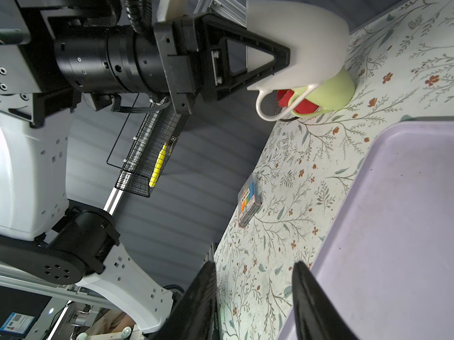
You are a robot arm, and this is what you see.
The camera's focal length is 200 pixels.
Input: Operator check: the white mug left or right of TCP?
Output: right
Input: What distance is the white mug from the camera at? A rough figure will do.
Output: 0.19 meters
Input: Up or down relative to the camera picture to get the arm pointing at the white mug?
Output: up
